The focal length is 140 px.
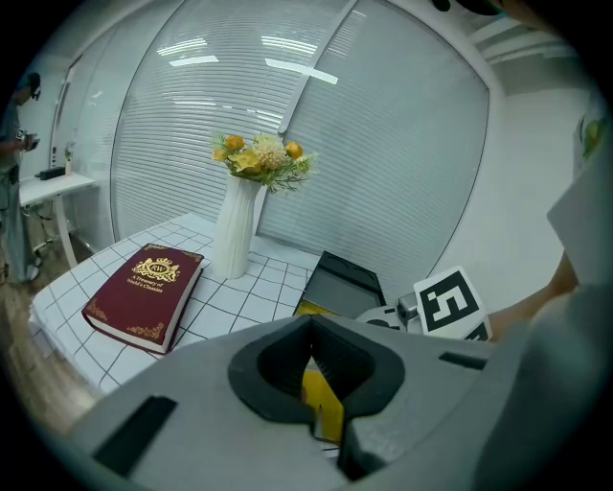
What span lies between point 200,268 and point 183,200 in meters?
0.471

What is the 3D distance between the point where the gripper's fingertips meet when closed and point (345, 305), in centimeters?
23.4

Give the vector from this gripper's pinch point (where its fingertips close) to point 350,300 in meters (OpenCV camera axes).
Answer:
(0.096, 0.084, 0.223)

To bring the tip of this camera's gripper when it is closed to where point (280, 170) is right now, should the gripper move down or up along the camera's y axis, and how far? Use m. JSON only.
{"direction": "up", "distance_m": 0.204}

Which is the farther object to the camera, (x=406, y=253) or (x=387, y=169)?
(x=406, y=253)

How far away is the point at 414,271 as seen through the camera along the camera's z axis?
765mm

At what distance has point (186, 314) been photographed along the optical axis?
0.203m

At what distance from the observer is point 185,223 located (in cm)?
47.3

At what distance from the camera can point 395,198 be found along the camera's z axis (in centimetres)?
60.0

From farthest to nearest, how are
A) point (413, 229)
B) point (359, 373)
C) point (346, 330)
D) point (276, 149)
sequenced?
1. point (413, 229)
2. point (276, 149)
3. point (346, 330)
4. point (359, 373)

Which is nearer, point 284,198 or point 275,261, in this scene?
point 275,261

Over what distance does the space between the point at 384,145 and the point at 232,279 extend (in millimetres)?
757

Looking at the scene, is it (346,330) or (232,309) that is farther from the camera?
(232,309)

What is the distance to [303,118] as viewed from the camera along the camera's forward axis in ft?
1.526

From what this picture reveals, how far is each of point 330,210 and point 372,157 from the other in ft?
0.963

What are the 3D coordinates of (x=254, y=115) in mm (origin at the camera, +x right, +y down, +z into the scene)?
(-213, -517, 445)

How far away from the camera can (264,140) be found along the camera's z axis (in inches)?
9.57

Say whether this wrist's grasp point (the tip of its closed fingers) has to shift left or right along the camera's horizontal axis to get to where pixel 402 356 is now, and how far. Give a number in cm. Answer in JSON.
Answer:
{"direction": "right", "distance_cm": 3.0}

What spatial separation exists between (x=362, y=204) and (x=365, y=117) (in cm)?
38.3

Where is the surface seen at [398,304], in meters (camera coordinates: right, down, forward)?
(0.112, 0.073, 0.153)

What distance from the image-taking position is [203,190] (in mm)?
539

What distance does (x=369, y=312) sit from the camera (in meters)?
0.197

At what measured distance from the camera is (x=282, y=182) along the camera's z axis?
0.971 feet

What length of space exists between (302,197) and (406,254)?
64.2cm

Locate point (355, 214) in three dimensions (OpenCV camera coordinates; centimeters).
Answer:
(21.7, -13.7, 62.4)

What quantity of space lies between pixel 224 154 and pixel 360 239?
0.621 meters

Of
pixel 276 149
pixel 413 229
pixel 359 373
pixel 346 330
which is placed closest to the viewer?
pixel 359 373
